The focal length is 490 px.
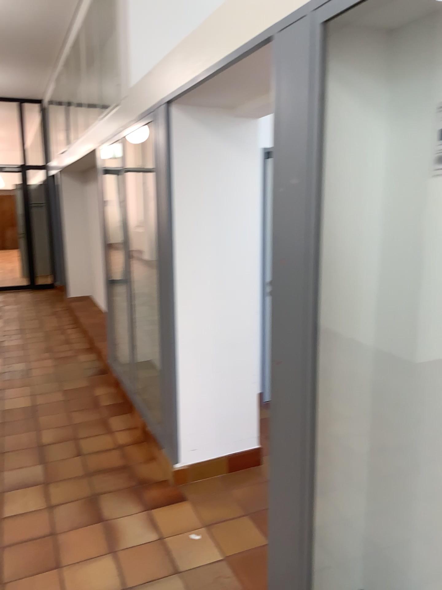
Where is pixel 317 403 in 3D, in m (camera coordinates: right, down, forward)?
(0.34, 0.40, 1.72)

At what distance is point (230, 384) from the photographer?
9.80 feet

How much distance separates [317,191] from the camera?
1514 mm

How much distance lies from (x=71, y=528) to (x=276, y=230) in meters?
1.95

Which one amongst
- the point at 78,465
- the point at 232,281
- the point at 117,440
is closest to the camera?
the point at 232,281

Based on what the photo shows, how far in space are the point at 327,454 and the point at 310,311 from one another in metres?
0.59

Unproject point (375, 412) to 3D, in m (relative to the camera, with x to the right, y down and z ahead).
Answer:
(0.57, 0.46, 1.81)

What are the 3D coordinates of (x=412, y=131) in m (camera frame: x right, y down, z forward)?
(0.60, -0.49, 1.54)

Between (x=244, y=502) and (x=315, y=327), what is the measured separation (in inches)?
60.9

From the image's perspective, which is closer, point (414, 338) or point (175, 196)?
point (414, 338)

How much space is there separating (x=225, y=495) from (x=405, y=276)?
179 centimetres

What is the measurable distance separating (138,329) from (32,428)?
1.06m

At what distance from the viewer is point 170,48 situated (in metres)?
3.12

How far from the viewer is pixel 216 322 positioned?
9.42 feet

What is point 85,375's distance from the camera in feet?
15.5

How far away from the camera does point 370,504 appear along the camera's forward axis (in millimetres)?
1859

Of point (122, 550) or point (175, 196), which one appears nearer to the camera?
point (122, 550)

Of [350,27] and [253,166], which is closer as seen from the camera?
[350,27]

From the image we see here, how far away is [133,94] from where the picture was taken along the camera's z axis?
306 centimetres

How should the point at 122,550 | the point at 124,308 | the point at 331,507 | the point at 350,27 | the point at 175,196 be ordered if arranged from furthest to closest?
1. the point at 124,308
2. the point at 175,196
3. the point at 122,550
4. the point at 331,507
5. the point at 350,27

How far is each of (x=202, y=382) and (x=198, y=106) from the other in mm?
1552

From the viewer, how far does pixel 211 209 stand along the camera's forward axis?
108 inches

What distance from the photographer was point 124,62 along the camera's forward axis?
3412 millimetres
